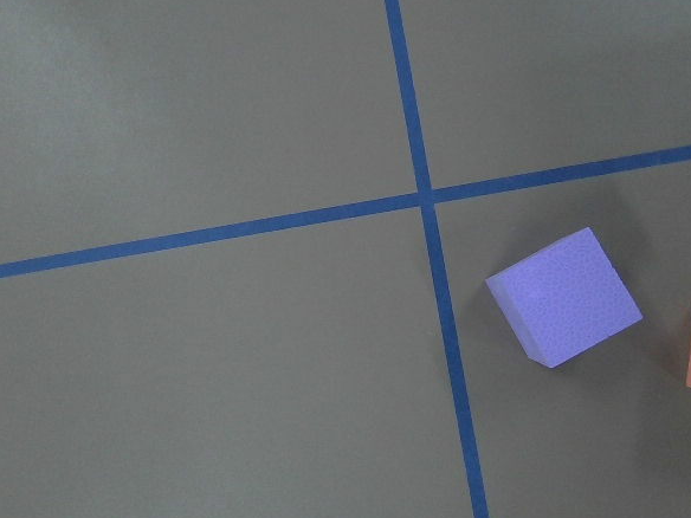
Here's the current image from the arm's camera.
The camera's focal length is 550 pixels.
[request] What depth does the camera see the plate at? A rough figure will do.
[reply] I'd need a view that shows the plate, and this one doesn't.
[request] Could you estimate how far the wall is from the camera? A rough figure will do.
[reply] I don't see the wall anywhere in the frame.
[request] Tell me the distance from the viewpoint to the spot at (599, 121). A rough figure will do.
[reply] 15 inches
